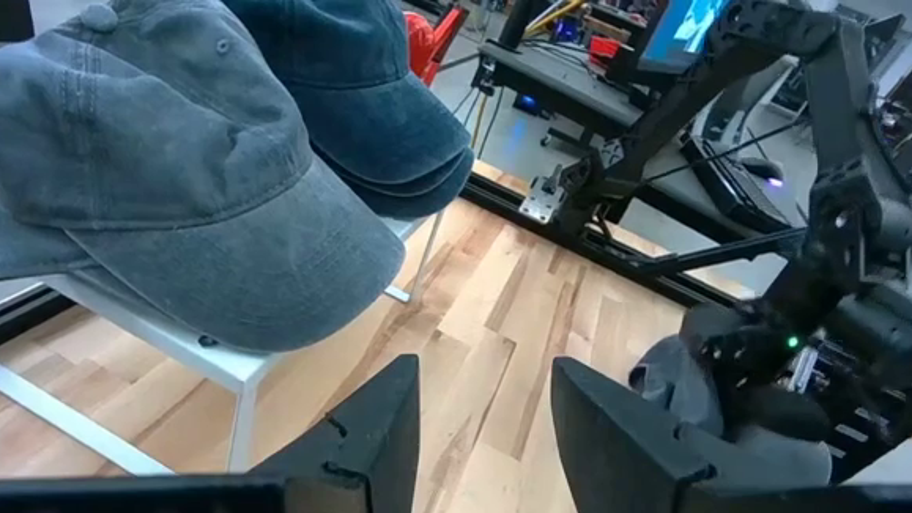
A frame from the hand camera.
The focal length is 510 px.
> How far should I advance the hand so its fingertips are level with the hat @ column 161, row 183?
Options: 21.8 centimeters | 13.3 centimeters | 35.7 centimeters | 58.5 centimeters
13.3 centimeters
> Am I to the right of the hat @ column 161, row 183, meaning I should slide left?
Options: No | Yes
Yes
